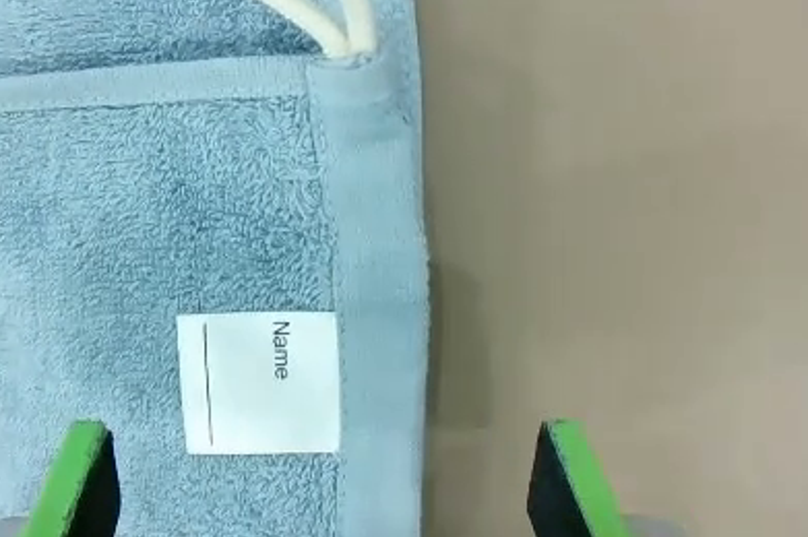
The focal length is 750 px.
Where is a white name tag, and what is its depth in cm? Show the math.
Position in the image: (259, 383)
Edges: (180, 383), (339, 383)
Span in the image = 339 - 180 = 159 px
Real span ~ 3.6 cm
Depth = focal length * real span / span in the image = 750 * 3.6 / 159 = 17.0 cm
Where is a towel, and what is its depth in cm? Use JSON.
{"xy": [17, 273], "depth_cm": 16.7}
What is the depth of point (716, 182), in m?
0.147
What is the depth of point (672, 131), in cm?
14.6
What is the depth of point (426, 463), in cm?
16.7
